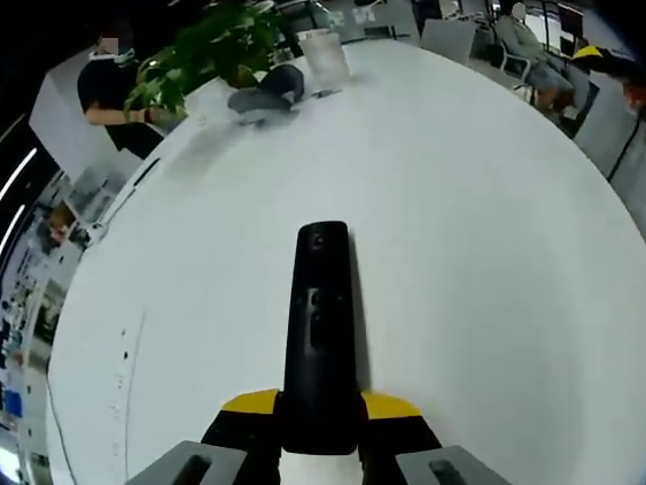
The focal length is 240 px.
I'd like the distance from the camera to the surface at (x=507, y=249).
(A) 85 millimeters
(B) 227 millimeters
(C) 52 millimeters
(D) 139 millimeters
D

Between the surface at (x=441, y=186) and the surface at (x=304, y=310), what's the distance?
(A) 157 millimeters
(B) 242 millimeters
A

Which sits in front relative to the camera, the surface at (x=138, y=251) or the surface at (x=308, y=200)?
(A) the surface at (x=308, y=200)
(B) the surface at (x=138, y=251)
A

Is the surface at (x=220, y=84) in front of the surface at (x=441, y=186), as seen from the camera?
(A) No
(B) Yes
A

